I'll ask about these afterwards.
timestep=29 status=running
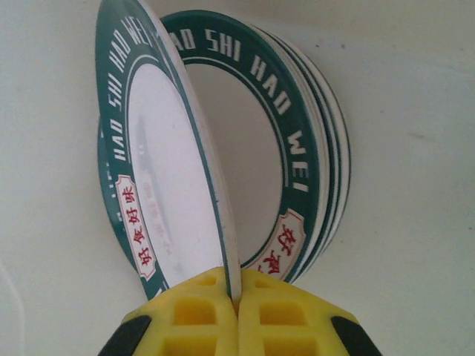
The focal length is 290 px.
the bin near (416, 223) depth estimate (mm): 153
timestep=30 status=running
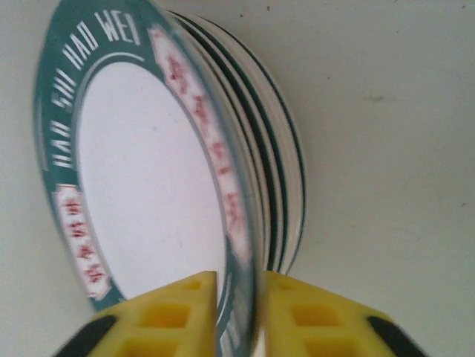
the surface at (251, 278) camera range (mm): 85
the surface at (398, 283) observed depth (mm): 128
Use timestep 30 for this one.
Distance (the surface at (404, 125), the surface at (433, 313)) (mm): 81
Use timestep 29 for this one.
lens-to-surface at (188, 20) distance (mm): 156
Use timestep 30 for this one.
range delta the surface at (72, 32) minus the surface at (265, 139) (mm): 29
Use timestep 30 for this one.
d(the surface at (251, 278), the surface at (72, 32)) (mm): 137
